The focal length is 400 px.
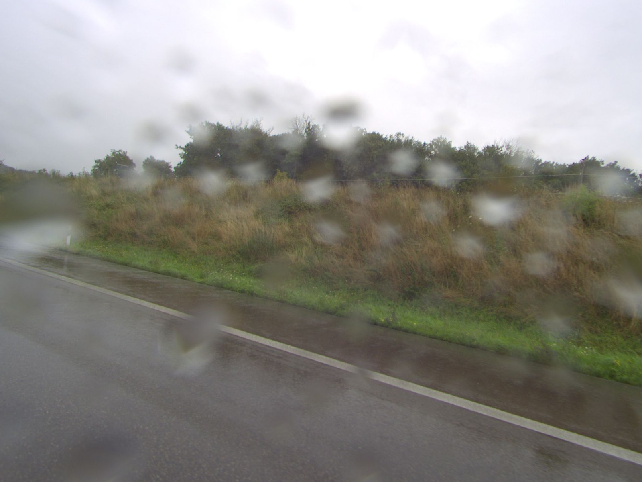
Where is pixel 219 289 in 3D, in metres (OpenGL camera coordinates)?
(-3.03, -1.41, -12.09)

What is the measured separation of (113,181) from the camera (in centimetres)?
3021

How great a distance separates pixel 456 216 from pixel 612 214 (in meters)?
5.20

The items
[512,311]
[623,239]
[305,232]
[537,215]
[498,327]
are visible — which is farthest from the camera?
[305,232]

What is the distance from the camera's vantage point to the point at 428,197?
1784 centimetres

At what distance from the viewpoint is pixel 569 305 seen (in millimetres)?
10448

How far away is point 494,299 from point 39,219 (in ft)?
97.5

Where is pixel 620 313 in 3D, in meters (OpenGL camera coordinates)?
(7.40, -1.72, -9.33)

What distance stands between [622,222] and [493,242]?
4.50m

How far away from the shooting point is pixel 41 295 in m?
7.37

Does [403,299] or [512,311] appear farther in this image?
[403,299]

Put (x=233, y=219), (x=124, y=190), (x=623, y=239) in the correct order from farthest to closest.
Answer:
1. (x=124, y=190)
2. (x=233, y=219)
3. (x=623, y=239)

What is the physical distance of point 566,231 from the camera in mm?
11813

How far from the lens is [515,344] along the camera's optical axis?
781 centimetres

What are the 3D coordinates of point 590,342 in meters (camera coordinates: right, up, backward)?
(6.10, -2.20, -8.56)

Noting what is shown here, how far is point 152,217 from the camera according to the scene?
23.1 metres

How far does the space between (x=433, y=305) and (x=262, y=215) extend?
10.8 m

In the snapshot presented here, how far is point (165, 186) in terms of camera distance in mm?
28484

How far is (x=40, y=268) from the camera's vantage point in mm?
10896

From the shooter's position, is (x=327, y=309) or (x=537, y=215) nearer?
(x=327, y=309)

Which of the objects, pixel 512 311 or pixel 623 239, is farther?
pixel 623 239

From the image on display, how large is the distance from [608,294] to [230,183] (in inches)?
793

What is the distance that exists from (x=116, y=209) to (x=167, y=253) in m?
11.1
